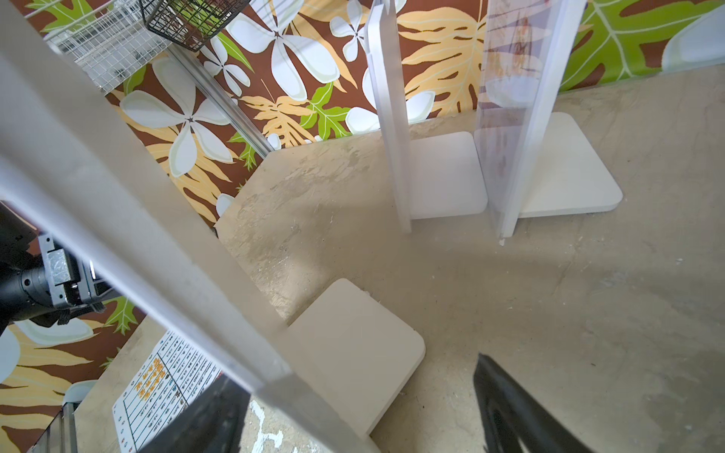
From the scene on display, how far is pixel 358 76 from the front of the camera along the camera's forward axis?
50.0cm

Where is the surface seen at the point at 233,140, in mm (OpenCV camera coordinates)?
(-392, -243, 781)

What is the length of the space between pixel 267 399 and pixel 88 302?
24.7 centimetres

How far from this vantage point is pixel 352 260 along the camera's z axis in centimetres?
36.1

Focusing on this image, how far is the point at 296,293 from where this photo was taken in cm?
38.0

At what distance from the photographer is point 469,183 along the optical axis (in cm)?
33.0

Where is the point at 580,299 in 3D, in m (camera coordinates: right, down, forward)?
(0.181, 0.057, 0.209)

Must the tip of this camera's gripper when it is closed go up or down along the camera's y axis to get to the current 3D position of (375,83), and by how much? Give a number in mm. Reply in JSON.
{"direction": "up", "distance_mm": 151}

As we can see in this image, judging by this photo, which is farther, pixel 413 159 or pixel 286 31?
pixel 286 31

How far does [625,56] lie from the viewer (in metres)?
0.314

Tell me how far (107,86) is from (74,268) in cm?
40.3

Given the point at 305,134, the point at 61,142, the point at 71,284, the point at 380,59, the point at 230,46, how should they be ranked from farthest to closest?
the point at 305,134, the point at 230,46, the point at 71,284, the point at 380,59, the point at 61,142

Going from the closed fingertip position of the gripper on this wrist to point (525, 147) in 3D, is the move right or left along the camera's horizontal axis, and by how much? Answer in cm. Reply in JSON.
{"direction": "right", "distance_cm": 12.0}

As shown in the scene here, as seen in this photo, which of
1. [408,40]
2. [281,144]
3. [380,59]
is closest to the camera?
[380,59]

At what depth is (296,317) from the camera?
0.354 meters

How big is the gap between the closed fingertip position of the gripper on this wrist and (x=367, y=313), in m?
0.211

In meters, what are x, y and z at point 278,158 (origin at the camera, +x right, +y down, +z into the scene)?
(-0.235, -0.179, 0.728)

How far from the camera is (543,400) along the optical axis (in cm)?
18.7

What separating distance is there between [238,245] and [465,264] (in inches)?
18.65

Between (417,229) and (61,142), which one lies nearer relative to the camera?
(61,142)

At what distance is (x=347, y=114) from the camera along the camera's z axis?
23.27 inches

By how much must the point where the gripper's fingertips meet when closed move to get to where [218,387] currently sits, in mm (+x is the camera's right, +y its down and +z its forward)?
(-44, -5, -18)

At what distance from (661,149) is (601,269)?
137mm

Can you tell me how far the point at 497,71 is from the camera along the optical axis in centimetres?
24.1

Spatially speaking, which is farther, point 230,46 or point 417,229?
point 230,46

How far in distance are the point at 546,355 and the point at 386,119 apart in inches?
8.58

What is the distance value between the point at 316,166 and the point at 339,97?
0.150 meters
